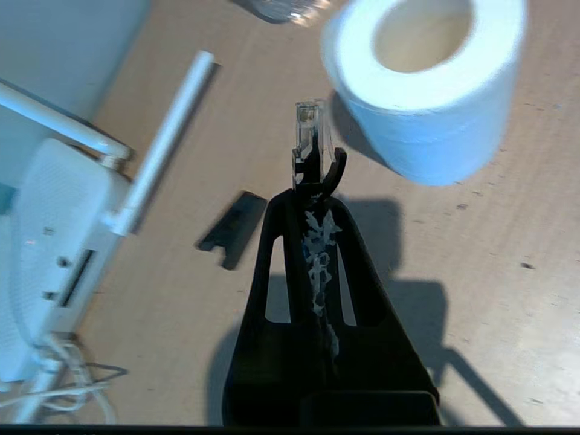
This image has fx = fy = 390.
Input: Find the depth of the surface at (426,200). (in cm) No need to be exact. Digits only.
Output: 25
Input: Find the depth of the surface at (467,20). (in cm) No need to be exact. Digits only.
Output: 17
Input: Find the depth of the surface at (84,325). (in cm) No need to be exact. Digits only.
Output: 35
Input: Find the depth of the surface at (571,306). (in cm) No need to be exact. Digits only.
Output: 21
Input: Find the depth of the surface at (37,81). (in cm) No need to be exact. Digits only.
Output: 36
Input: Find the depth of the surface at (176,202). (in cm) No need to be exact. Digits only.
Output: 34
